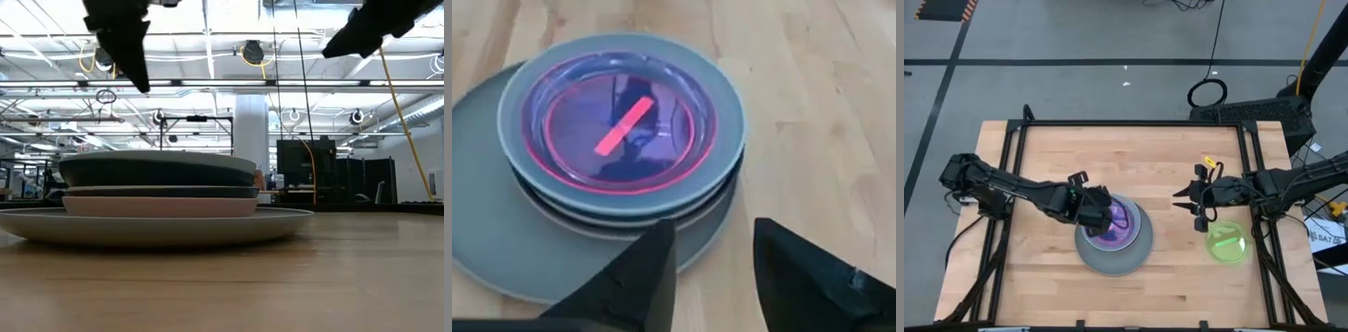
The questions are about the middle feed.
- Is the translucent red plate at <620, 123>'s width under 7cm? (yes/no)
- no
